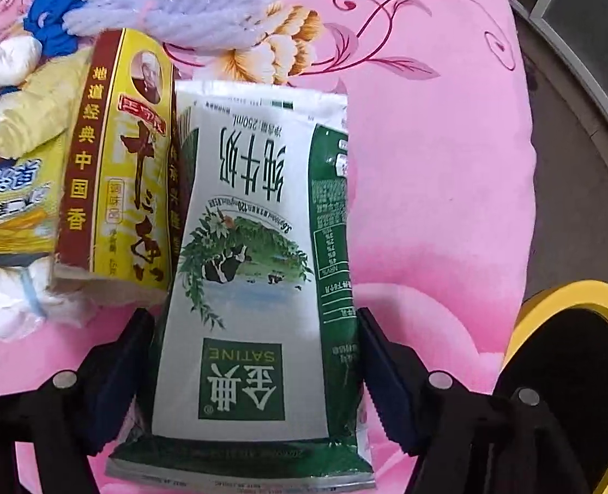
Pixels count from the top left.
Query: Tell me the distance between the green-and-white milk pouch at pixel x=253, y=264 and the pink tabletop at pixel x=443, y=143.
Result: 12.4 centimetres
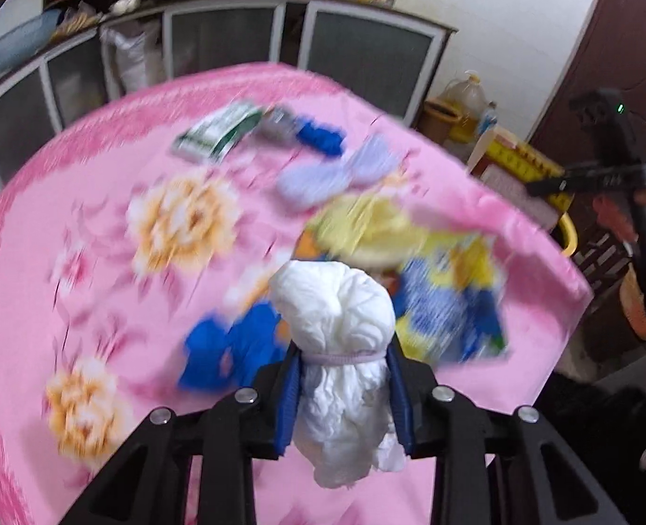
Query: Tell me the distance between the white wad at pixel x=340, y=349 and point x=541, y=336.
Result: 27.3 centimetres
